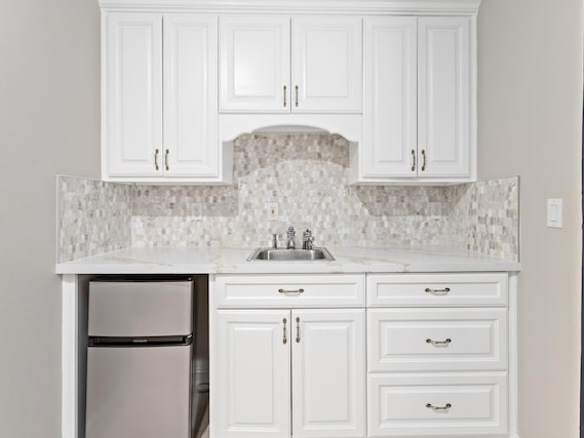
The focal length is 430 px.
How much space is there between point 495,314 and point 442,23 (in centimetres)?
157

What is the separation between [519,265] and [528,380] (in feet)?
1.67

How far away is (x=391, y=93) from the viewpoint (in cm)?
236

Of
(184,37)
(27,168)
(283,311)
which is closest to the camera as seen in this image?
(27,168)

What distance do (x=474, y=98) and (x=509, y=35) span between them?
39 centimetres

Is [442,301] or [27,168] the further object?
[442,301]

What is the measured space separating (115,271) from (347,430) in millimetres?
1295

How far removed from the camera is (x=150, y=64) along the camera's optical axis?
2342mm

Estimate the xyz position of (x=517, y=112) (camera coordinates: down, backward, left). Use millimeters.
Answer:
(-491, -1980, -1038)

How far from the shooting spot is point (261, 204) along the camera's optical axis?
2.74 m

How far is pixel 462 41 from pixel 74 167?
6.97ft

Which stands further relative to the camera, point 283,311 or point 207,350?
point 207,350

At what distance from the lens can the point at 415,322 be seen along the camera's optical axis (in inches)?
79.1

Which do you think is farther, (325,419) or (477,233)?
(477,233)

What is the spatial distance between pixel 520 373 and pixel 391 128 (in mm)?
1369

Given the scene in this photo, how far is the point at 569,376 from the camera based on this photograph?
63.6 inches

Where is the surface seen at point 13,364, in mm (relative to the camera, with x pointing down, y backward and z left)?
(534, -1603, 1019)

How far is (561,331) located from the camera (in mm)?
1658

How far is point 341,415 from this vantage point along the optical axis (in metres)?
2.00

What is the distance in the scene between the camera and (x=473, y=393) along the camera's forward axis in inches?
79.4

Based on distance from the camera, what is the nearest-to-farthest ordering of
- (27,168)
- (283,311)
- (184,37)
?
(27,168) < (283,311) < (184,37)

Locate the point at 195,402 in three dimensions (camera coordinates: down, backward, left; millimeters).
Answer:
(884, -2092, 464)

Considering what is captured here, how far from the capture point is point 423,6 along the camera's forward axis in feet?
7.68
